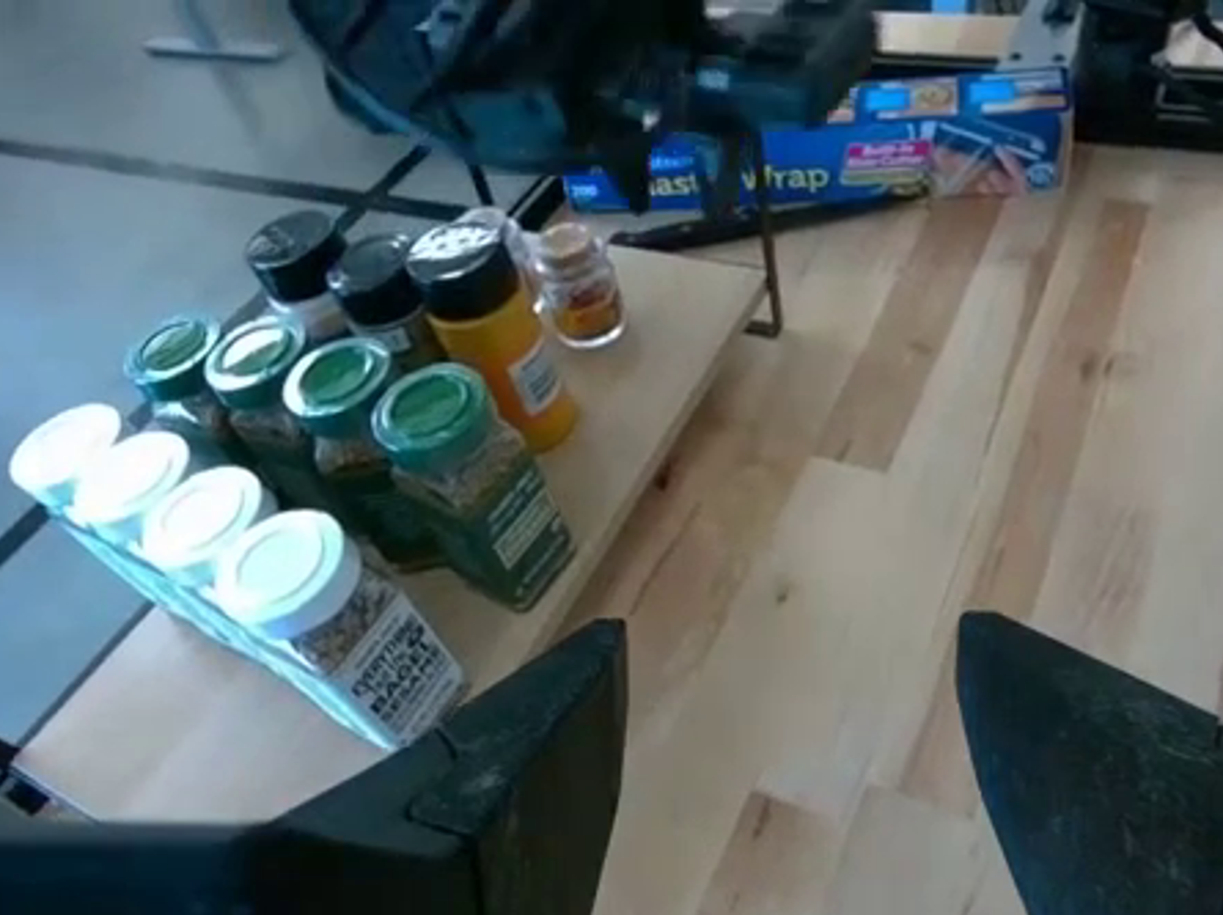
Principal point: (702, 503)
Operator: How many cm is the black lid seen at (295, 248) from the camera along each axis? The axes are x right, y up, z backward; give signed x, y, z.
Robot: (-18.7, 11.6, -40.7)
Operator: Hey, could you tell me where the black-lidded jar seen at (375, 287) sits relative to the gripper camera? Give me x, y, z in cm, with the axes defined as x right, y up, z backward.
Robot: (-14.3, 9.4, -38.8)
